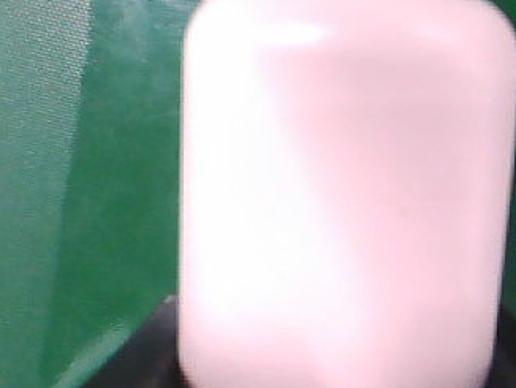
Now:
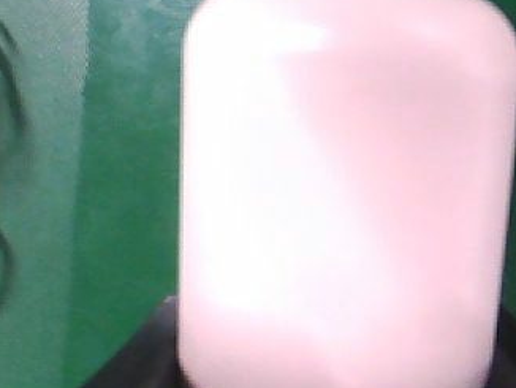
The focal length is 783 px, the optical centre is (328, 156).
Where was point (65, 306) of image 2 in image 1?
[49, 292]
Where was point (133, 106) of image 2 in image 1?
[130, 96]
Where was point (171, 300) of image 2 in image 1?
on the gripper
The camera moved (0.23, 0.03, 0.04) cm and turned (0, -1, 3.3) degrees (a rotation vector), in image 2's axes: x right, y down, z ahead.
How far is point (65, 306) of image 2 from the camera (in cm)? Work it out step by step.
Match in image 1: (49, 292)
Lens distortion: small
With the camera's turn undone = (49, 292) rotated by (0, 1, -3.3) degrees = (73, 307)
Disparity in x = 73 − 65 = 8 px, too small to triangulate
Estimated depth ≈ 24.9 cm
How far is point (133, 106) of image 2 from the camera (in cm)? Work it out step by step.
Match in image 1: (130, 96)
Lens distortion: small
With the camera's turn undone = (130, 96) rotated by (0, 1, -3.3) degrees = (141, 107)
Disparity in x = 141 − 133 = 8 px, too small to triangulate
Estimated depth ≈ 22.8 cm
